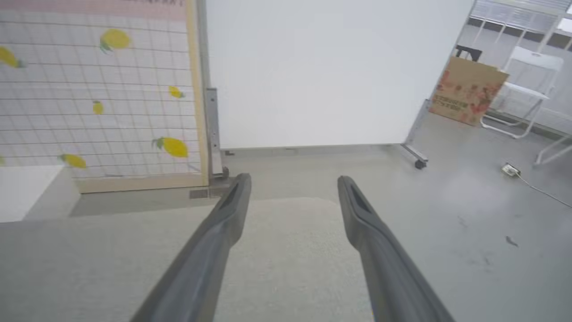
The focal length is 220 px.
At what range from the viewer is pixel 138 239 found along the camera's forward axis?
0.324 meters

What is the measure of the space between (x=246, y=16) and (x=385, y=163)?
2.989 feet

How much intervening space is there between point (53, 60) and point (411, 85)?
4.425 feet

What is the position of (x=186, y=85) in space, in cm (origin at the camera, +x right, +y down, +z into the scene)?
(-32.0, -23.5, 69.8)

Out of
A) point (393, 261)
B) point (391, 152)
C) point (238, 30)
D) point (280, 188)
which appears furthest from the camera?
point (391, 152)

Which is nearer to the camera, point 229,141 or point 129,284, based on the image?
point 129,284

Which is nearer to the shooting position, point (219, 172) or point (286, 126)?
point (219, 172)

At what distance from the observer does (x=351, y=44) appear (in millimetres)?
918

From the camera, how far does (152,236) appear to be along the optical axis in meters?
0.332

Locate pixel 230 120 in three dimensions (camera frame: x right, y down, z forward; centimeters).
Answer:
(-24.6, -16.9, 96.8)

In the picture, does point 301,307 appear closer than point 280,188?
Yes

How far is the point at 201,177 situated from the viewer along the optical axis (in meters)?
0.905

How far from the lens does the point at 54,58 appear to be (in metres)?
0.554

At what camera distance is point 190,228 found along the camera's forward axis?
0.351 meters

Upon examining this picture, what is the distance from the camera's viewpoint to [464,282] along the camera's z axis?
1.933ft

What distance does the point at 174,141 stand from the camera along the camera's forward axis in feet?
2.628

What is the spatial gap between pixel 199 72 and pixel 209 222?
0.728m

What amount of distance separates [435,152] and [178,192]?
4.307 ft

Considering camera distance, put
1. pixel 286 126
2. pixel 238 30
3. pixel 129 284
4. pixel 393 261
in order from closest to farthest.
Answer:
pixel 393 261 < pixel 129 284 < pixel 238 30 < pixel 286 126

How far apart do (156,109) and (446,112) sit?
198.2 cm

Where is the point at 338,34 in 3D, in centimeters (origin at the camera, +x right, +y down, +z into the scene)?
(21.1, -49.9, 87.5)

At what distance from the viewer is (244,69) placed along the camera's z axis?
0.848m

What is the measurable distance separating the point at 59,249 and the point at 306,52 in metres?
0.902
